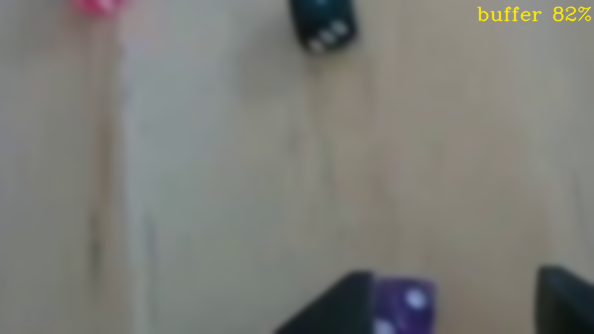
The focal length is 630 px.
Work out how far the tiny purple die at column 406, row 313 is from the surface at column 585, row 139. 0.056 metres
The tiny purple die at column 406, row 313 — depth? 0.114 metres
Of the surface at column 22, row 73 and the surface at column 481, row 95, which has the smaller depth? the surface at column 481, row 95
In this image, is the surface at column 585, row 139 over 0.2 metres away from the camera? no
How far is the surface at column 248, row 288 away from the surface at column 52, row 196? 0.051 metres
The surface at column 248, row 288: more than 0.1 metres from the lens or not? yes
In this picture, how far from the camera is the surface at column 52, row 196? 0.152 metres
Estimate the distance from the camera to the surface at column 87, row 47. 0.162 metres
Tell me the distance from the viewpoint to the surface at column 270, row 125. 0.145 metres
